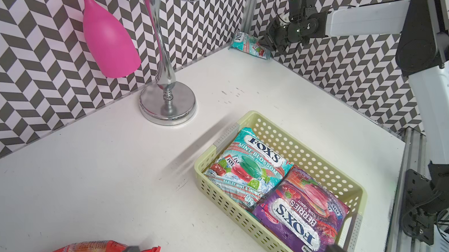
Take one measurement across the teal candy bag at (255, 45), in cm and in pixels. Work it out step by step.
Real size ≈ 14.2 cm
Opposite edges: (234, 38), (269, 51)
Size in pixels = √((269 − 234)² + (51 − 38)²) = 37 px
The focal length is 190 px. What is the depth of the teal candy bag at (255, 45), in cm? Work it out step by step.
Distance = focal length × real size / size in pixels = 190 × 14.2 / 37 = 72.9 cm
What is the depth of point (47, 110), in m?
0.400
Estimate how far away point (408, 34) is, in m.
0.375
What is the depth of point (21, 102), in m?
0.361
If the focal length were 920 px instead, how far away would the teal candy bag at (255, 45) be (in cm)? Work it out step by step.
Distance = focal length × real size / size in pixels = 920 × 14.2 / 37 = 353.1 cm
